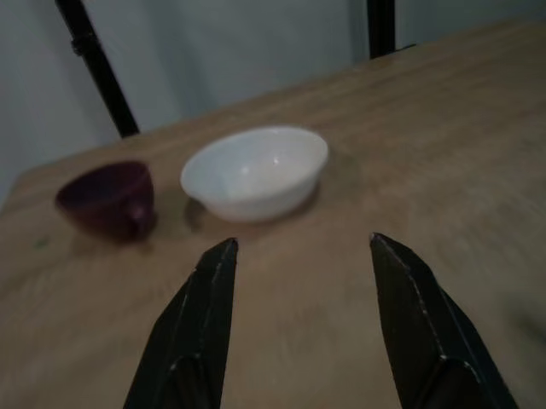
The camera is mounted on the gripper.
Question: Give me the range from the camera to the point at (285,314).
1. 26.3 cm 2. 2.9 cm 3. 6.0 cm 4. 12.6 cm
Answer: 1

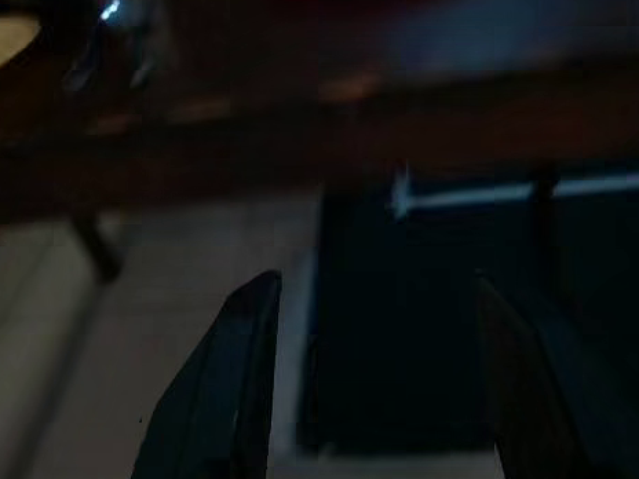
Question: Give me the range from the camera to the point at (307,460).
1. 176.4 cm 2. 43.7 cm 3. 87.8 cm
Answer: 3

